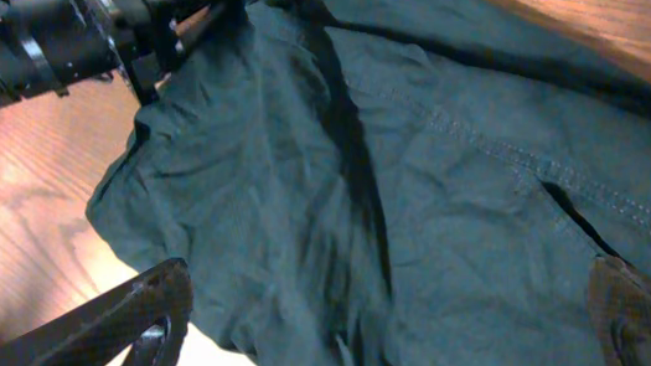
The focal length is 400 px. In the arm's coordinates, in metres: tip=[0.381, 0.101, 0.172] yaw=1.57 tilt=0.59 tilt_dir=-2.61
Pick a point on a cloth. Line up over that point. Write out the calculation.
Cloth: at (464, 195)
Where the gripper would land: (473, 218)
Offset right in the picture ≈ -0.005 m
Offset up in the picture ≈ 0.014 m
Picture right, in the arm's axes = (cos(yaw), sin(yaw)) = (cos(1.57), sin(1.57)) = (0.001, 1.000)
Picture up, in the arm's axes = (-sin(yaw), cos(yaw)) = (-1.000, 0.001)
Move = offset right × picture right + offset up × picture up = -0.005 × (0.001, 1.000) + 0.014 × (-1.000, 0.001) = (-0.014, -0.005) m
Target = tip + move = (0.381, 0.101) + (-0.014, -0.005) = (0.367, 0.096) m
Length of the move = √((-0.014)² + (-0.005)²) = 0.015 m
Lined up before the move (within 0.02 m)? 0.015 < 0.02, so yes
